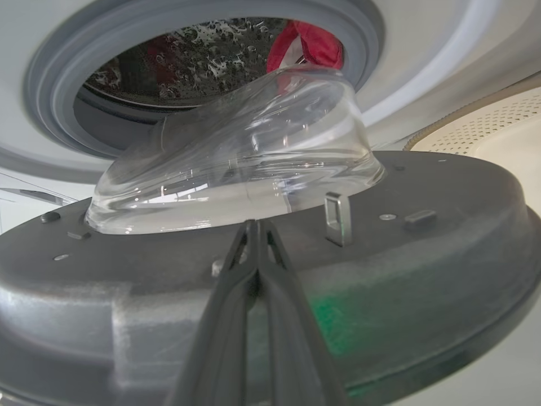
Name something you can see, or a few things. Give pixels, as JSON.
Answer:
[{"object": "washing machine door", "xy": [393, 270]}]

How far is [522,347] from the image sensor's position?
0.452 metres

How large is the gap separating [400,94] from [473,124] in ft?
0.390

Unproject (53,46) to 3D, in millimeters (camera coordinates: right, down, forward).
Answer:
(-136, -99, 166)

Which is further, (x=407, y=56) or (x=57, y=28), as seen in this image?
(x=407, y=56)

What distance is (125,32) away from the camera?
16.3cm

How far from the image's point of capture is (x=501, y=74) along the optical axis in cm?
30.0

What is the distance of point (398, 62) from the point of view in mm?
282

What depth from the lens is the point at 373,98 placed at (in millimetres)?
354

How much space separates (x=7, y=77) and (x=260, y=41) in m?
0.308

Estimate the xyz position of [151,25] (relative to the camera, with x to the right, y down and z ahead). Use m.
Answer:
(-0.069, -0.103, 0.161)

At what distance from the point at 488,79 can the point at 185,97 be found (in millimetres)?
369

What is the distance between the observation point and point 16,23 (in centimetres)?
14.7

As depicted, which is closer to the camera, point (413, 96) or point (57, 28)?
point (57, 28)

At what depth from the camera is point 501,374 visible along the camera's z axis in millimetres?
476

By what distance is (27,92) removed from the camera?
19.5cm

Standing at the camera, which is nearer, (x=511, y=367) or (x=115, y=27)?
(x=115, y=27)

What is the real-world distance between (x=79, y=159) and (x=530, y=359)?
0.713 metres
